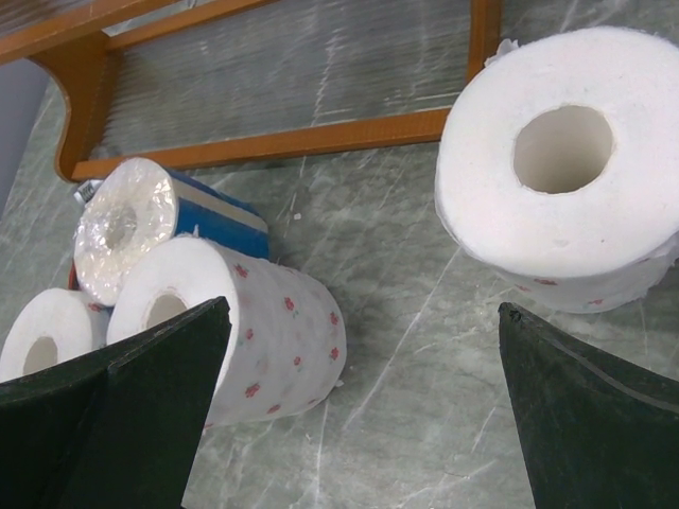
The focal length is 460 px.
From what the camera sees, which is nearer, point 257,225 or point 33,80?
point 257,225

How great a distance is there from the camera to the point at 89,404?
8.3 cm

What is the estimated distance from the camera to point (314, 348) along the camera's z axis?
30.8 cm

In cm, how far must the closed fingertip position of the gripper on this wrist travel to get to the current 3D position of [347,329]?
20.1

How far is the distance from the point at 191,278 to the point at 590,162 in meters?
0.219

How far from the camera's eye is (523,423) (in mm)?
118

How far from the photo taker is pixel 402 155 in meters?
0.355

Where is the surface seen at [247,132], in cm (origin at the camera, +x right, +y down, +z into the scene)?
(-8.8, -11.8, 45.2)

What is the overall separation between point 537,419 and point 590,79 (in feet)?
0.480

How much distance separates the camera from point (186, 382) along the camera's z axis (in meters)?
0.122

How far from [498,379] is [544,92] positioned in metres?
0.174

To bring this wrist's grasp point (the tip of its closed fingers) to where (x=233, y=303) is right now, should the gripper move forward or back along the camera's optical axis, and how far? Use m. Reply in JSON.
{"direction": "forward", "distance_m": 0.106}

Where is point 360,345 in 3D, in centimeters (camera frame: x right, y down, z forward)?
(1.6, 6.6, 33.8)

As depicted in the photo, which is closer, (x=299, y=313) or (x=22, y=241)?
(x=299, y=313)

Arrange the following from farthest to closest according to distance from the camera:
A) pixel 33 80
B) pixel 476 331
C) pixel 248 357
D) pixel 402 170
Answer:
pixel 33 80
pixel 402 170
pixel 476 331
pixel 248 357

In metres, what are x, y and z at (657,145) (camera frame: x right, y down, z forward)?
(0.120, -0.041, 0.163)

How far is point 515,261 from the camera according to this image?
18.0 centimetres

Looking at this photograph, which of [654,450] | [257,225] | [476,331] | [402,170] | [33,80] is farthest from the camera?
[33,80]

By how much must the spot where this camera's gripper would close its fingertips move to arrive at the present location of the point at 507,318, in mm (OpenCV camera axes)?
(44, 1, -15)

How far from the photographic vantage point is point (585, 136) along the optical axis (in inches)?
7.42

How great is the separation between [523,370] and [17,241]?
0.703 metres

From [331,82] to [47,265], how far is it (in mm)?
423

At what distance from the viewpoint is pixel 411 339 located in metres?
0.318

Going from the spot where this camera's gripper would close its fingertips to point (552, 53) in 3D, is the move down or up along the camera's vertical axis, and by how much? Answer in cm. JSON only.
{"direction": "up", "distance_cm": 10.5}

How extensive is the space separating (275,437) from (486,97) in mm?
288

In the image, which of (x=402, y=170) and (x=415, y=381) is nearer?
(x=415, y=381)

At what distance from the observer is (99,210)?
1.199 ft
